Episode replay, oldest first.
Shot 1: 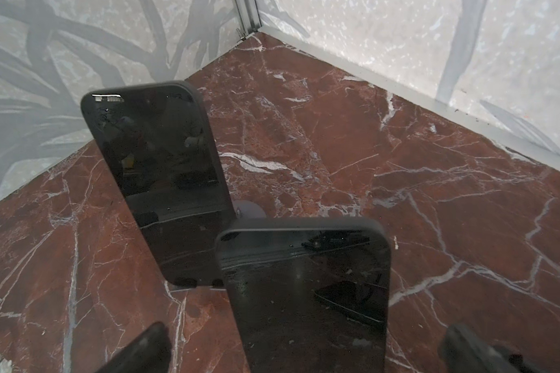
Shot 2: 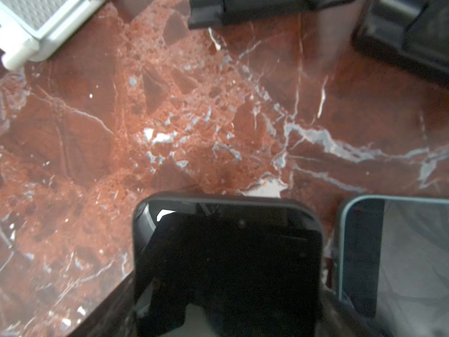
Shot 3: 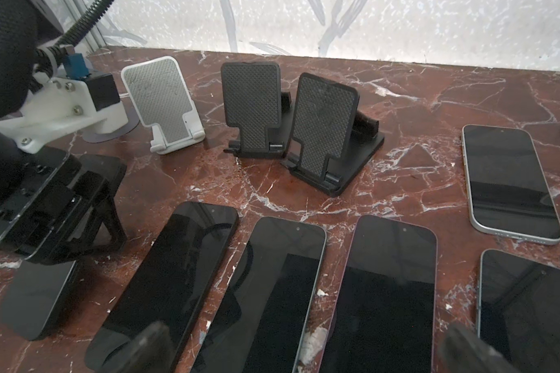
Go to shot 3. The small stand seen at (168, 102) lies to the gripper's left.
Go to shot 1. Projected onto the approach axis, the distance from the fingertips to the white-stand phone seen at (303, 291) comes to 24 mm.
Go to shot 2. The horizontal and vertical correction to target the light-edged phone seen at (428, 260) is 92 mm to the right and 15 mm up.
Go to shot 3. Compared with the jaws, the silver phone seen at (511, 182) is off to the right.
